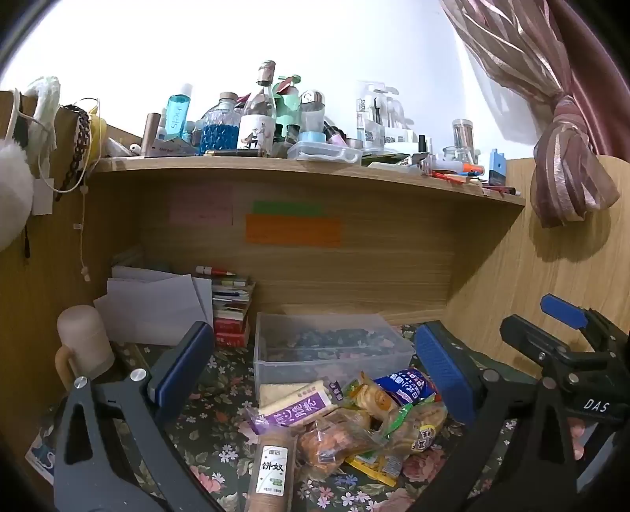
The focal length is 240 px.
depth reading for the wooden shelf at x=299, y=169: 0.272 m
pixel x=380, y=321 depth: 0.476 m
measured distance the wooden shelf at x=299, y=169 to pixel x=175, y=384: 0.255 m
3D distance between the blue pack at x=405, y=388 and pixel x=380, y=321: 0.194 m
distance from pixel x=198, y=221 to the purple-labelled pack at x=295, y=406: 0.400 m
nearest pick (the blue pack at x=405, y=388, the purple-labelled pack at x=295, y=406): the purple-labelled pack
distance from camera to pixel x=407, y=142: 0.438 m
